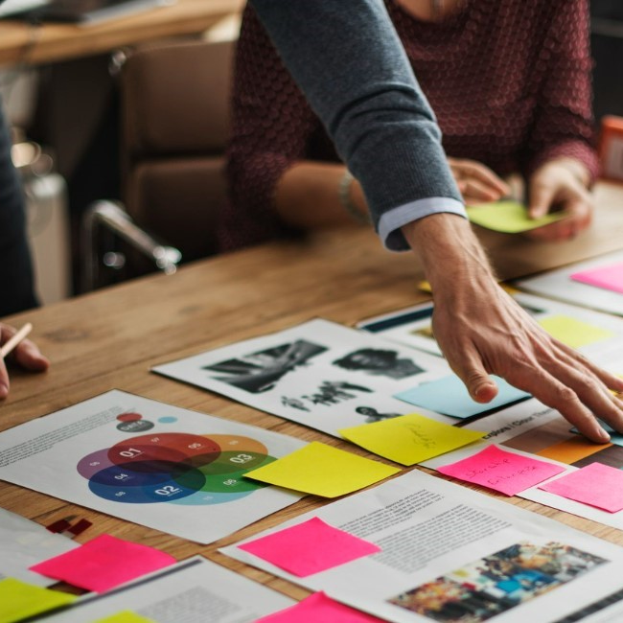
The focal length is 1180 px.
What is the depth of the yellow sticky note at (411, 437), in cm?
109.3
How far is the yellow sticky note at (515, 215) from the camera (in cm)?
164.1
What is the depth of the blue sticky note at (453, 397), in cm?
119.4
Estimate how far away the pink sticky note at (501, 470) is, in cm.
102.9
